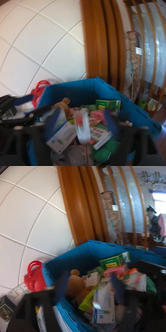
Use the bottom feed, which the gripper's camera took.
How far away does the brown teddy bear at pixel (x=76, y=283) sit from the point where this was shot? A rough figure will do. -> 32cm.
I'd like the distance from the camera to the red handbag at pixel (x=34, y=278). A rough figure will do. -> 45cm.
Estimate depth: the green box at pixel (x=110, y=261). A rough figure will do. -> 40cm.
